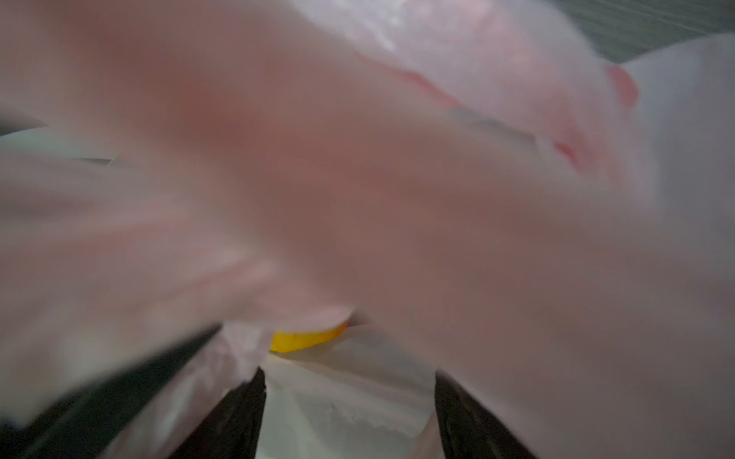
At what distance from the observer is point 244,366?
12.8 centimetres

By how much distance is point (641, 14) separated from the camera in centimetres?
18.2

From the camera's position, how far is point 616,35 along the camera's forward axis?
0.18 meters

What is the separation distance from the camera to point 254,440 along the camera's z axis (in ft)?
0.28

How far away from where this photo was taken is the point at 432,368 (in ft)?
0.56

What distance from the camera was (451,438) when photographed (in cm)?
8.0

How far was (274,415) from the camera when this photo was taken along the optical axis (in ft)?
0.51
